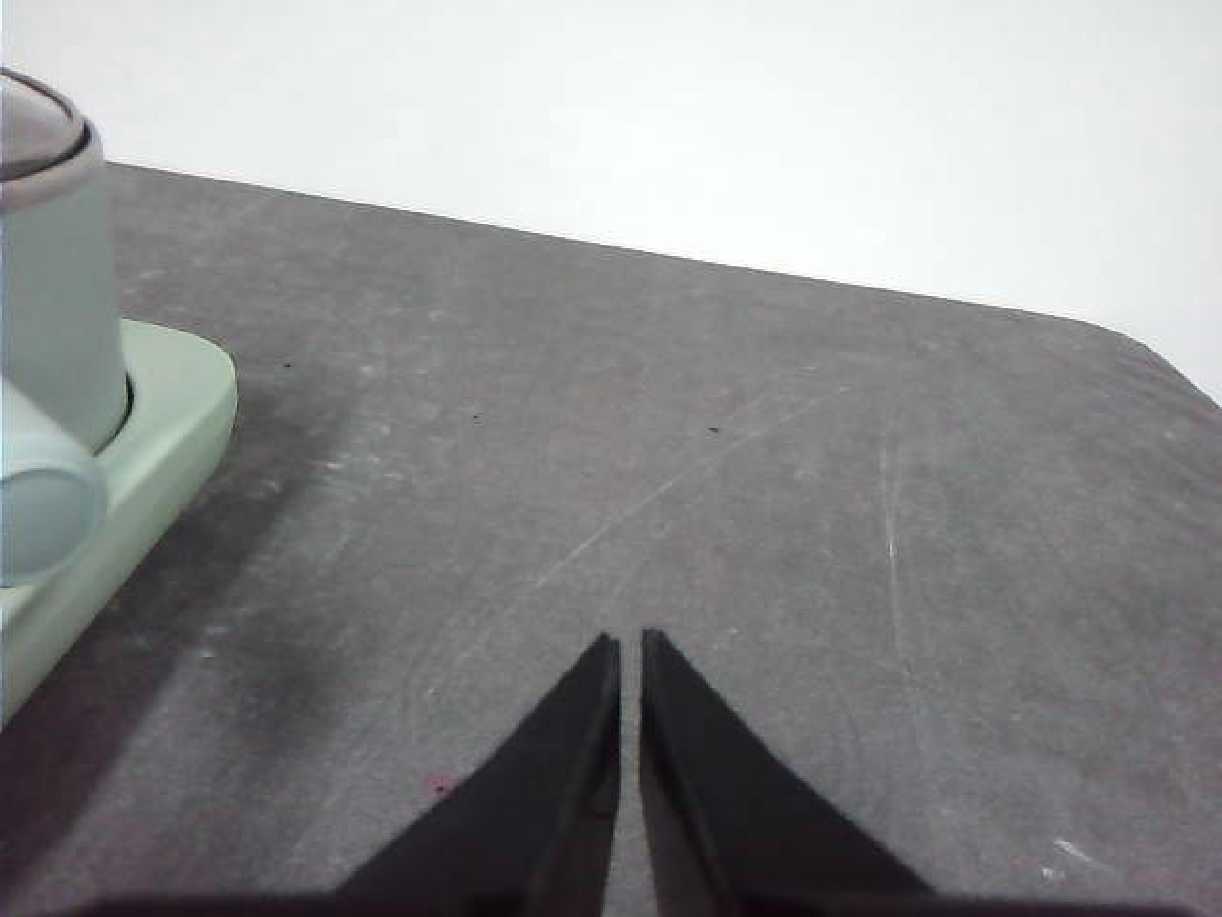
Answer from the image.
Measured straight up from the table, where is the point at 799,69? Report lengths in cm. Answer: 15.4 centimetres.
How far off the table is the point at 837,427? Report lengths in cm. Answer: 0.0 centimetres.
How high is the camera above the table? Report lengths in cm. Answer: 21.7 centimetres.
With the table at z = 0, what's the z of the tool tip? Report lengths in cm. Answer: 12.9 centimetres.
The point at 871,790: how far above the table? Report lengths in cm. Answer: 0.0 centimetres.
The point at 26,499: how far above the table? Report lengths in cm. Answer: 11.4 centimetres.
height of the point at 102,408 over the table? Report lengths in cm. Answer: 6.8 centimetres.
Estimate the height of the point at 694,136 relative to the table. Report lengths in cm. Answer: 9.6 centimetres.
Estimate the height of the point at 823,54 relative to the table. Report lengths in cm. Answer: 16.6 centimetres.
